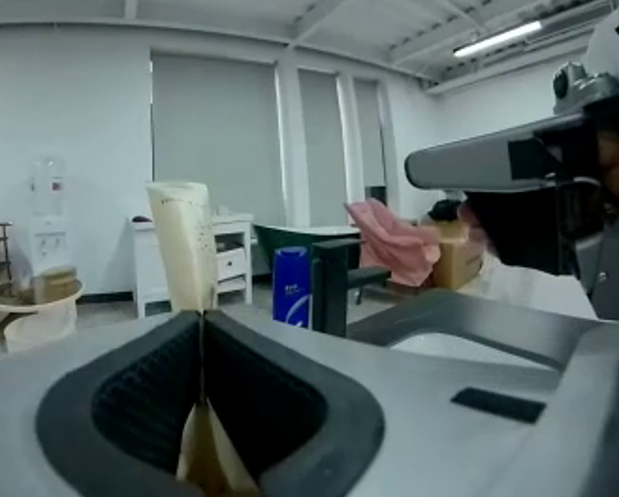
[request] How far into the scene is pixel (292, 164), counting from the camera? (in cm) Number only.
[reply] 326.7
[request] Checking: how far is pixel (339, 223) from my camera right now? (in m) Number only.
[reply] 3.967
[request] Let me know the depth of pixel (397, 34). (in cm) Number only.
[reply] 326.9
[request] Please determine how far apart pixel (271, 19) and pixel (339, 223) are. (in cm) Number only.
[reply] 268.1
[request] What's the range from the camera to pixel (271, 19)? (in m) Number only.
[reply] 2.548
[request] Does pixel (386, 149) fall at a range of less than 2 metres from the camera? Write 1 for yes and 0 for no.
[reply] 0
